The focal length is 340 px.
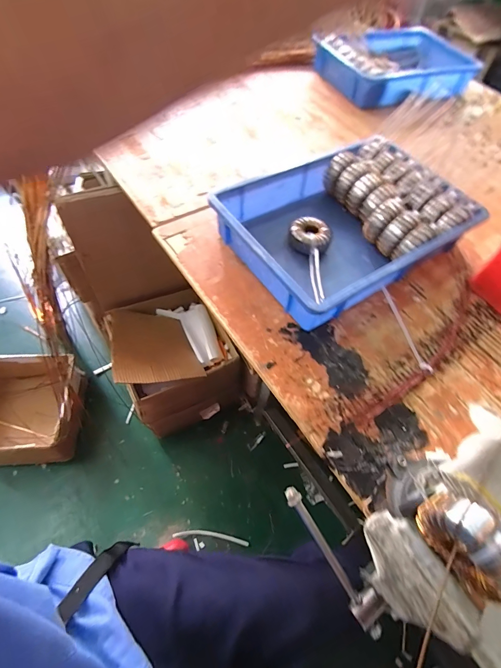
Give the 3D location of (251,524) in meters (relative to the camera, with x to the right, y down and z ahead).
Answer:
(0.004, 0.592, 1.025)

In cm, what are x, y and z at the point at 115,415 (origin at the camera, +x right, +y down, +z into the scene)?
(-47.8, 29.1, 119.7)

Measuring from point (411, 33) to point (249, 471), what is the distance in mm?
1480

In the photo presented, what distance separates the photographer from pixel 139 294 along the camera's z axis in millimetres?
1078

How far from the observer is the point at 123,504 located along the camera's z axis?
1.044 m

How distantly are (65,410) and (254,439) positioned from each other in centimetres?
62.3

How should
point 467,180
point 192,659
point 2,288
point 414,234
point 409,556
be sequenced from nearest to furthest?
point 409,556 < point 192,659 < point 414,234 < point 467,180 < point 2,288

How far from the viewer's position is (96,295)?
103.3 centimetres

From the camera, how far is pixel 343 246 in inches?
25.25

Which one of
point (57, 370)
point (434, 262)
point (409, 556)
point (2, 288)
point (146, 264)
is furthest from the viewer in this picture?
point (2, 288)

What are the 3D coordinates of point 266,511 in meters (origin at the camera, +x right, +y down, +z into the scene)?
(0.051, 0.568, 1.053)

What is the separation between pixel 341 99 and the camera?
952mm

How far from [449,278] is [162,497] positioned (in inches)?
39.38

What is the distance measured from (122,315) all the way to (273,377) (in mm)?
696

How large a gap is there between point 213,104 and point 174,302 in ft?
1.821

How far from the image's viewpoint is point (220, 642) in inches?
16.24

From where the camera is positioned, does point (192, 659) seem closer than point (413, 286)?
Yes

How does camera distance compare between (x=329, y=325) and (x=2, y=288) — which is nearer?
(x=329, y=325)

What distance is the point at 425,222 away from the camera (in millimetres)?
573

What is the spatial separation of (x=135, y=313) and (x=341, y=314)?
2.372 feet

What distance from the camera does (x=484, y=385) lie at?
1.659 ft

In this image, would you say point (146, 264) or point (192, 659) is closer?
point (192, 659)

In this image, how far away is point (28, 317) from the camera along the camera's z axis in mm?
1357
